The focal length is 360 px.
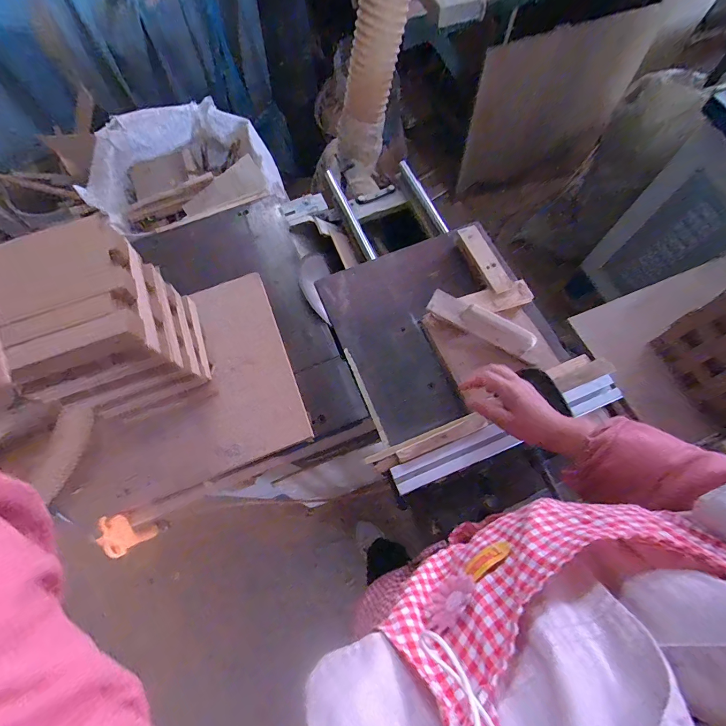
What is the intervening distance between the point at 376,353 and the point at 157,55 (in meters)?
1.47

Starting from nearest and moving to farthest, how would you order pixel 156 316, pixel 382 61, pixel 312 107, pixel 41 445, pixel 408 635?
pixel 408 635
pixel 156 316
pixel 41 445
pixel 382 61
pixel 312 107

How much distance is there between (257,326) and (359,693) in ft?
1.77

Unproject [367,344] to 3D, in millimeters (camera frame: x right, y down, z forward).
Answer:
(7, -34, 662)

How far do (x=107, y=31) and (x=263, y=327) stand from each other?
4.523 feet

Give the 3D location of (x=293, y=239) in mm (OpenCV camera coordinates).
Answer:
(-146, -258, 756)

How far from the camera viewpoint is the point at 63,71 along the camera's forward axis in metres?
1.28

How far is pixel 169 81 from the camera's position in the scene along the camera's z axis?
1359mm

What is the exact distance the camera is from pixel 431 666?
21.0cm

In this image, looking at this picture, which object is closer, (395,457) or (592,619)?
(592,619)

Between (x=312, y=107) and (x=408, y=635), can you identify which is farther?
(x=312, y=107)

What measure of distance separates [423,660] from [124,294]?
0.42 meters

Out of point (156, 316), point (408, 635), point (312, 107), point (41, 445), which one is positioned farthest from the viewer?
point (312, 107)

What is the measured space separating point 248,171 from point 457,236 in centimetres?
48.8

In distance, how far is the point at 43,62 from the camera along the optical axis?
4.080ft

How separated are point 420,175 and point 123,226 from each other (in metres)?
1.32

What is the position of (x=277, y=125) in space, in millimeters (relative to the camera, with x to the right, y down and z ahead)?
(-351, -973, 1484)

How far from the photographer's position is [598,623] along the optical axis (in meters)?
0.20

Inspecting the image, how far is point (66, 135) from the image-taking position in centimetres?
140.2

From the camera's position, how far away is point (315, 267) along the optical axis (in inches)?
28.60

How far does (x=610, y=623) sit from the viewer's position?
0.20 m

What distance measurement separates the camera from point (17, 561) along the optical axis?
20.7 cm

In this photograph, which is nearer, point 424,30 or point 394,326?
point 394,326
